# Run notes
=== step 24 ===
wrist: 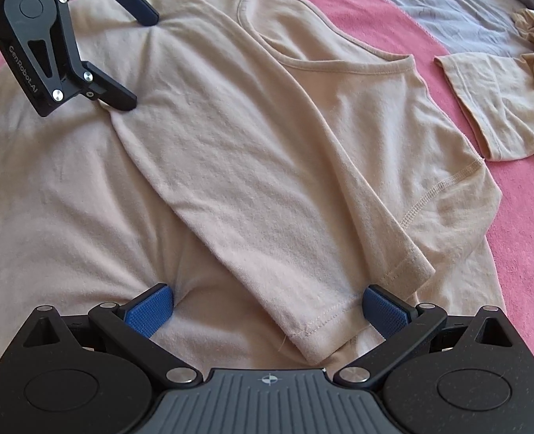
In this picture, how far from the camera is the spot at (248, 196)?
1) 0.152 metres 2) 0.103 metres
1)
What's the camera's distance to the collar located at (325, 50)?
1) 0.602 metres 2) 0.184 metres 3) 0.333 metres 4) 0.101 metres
2)
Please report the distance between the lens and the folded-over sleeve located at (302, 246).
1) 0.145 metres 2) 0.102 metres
1)
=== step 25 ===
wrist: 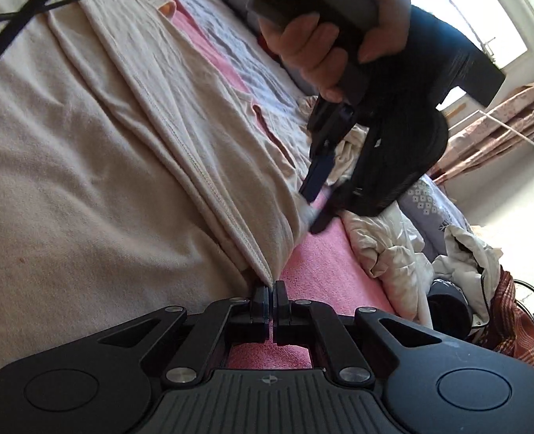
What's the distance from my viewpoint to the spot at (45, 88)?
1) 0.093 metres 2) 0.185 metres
1)
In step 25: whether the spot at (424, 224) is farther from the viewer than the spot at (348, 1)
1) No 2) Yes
2)
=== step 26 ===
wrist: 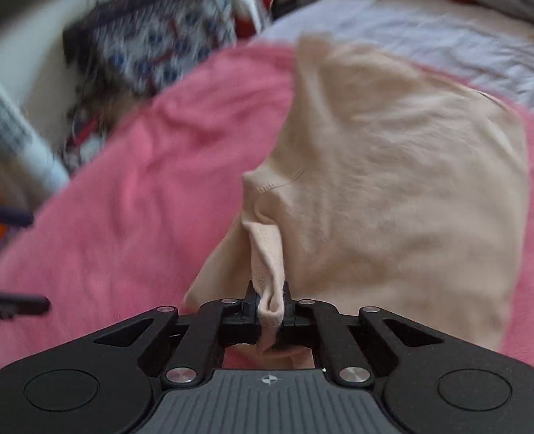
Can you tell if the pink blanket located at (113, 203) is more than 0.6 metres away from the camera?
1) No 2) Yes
1)
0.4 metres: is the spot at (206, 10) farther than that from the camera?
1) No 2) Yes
2)
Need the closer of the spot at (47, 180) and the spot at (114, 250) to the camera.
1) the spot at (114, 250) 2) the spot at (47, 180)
1)
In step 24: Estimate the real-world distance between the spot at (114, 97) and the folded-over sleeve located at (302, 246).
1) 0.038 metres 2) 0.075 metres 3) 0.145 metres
3)
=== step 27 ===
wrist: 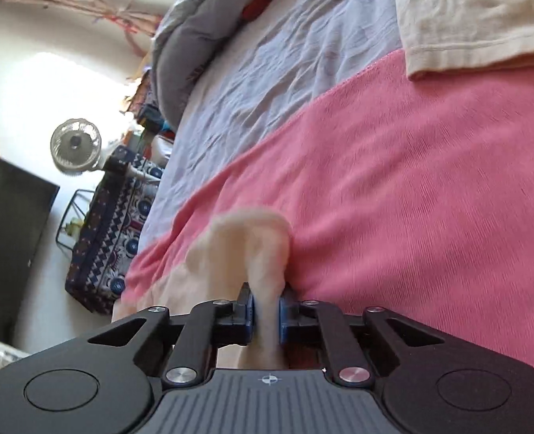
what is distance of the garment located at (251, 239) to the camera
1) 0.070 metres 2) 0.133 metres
2)
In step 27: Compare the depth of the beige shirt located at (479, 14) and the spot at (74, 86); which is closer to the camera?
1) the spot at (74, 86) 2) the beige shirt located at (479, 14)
2)
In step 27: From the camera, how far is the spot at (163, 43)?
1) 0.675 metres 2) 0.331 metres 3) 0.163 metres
1)
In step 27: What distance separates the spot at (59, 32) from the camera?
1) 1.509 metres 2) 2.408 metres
1)
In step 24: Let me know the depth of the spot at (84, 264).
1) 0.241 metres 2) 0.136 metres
2)
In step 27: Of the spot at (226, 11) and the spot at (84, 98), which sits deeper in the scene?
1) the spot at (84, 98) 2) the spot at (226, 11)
1)
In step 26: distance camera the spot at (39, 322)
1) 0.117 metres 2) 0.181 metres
2)
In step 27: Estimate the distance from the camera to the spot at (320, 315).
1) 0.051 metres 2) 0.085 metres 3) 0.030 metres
2)
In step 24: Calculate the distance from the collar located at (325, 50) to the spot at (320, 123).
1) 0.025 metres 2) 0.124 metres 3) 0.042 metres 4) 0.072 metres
4)
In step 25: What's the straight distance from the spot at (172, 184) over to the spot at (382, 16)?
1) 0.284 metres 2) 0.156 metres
2)
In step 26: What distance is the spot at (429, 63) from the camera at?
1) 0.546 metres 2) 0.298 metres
2)
